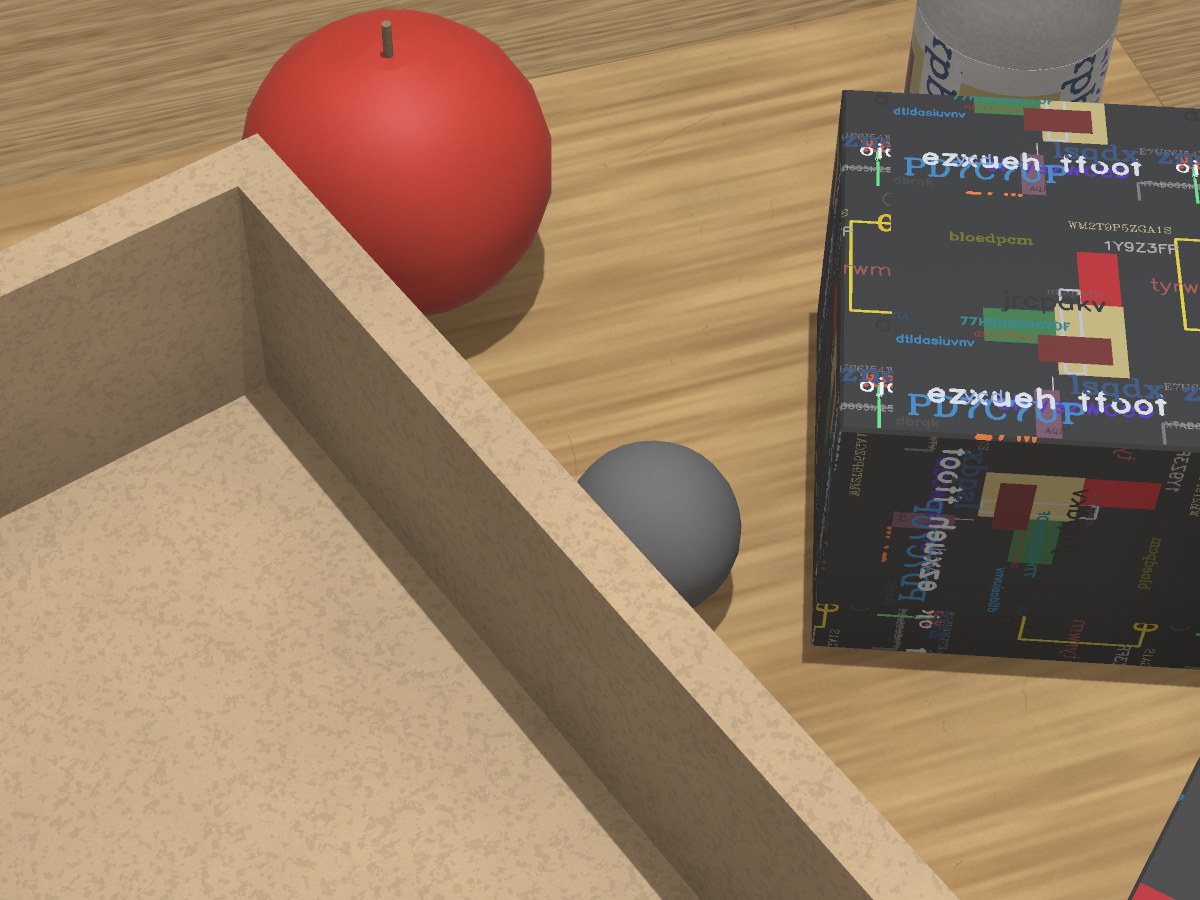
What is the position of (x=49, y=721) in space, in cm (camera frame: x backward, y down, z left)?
(-56.8, 6.4, 13.0)

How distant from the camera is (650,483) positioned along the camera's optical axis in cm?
56.4

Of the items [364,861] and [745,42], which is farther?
[745,42]

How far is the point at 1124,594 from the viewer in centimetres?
56.2

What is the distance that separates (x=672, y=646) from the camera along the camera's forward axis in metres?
0.49

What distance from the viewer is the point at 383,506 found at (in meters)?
0.60

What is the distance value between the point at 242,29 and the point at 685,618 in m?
1.51

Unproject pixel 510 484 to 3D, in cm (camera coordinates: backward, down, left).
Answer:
(-52.2, 0.7, 1.9)

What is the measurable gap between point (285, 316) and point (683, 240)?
13.1cm

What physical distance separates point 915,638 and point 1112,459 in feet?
0.26

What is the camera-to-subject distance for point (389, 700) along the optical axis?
1.877ft

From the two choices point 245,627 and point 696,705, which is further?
point 245,627

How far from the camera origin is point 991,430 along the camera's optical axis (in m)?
0.52

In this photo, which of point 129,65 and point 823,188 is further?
point 129,65

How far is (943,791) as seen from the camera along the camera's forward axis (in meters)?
0.56

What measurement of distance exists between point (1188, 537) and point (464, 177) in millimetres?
198

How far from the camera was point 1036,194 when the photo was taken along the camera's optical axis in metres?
0.57
